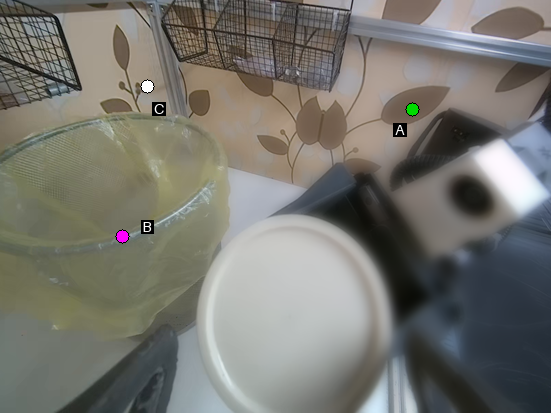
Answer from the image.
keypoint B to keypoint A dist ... 64 cm
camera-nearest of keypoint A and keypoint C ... keypoint A
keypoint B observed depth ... 23 cm
